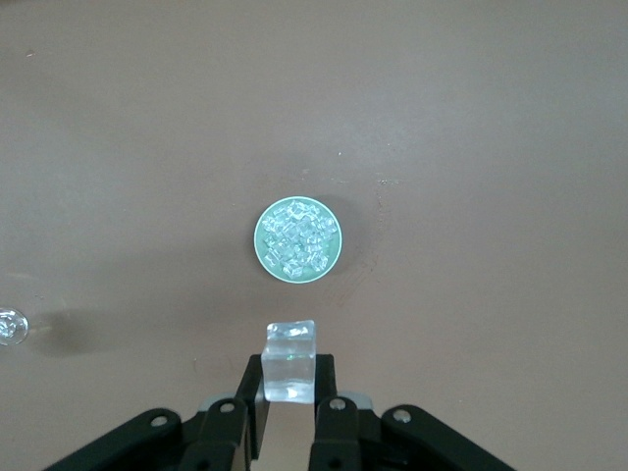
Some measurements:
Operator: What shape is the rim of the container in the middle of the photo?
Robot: Round, like a circle
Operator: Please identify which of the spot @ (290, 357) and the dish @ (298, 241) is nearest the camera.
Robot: the spot @ (290, 357)
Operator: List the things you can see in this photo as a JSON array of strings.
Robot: ["pale green bowl", "small clear pieces", "clear block", "black gripper", "clear glass-like object at the left edge", "plain grey-brown surface"]
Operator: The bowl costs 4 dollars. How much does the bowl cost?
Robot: The bowl costs 4 dollars.
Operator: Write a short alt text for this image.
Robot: A black gripper with a clear block between its fingers near a small pale green bowl of clear pieces on a plain surface.
